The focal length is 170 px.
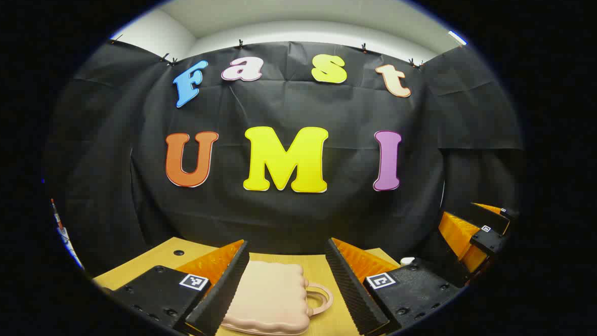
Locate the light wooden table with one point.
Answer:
(140, 267)

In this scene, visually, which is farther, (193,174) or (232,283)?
(193,174)

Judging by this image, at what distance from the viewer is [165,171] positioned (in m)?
0.581

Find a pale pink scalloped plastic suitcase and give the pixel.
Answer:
(266,300)

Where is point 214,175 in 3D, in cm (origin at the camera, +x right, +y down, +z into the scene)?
(-34.7, 3.5, 60.1)

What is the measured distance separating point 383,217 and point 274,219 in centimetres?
48.3

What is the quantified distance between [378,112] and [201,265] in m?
0.812

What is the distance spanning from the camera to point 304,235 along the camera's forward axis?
0.604m

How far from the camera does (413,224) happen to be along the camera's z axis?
60.7cm

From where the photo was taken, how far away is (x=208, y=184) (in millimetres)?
598

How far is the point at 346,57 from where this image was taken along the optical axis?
0.662 meters

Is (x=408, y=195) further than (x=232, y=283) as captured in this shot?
Yes

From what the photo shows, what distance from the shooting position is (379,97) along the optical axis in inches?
25.66

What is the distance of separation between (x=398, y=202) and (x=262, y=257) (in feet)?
2.205

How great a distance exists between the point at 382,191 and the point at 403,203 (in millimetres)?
153

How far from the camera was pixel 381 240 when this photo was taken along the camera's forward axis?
0.619 meters

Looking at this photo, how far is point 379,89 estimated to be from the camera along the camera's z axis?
65.5cm

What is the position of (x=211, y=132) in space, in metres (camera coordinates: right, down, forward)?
(-0.374, -0.179, 0.608)
